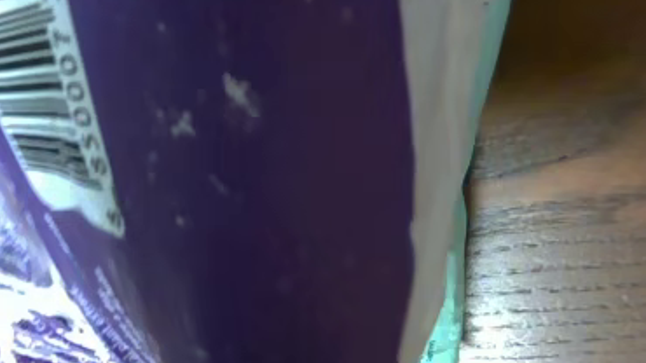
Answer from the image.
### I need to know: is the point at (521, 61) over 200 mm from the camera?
No.

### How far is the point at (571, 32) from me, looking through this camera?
The depth is 12 cm.

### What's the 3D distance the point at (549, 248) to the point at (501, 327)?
2 cm or so.

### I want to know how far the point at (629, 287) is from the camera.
It's 13 cm away.

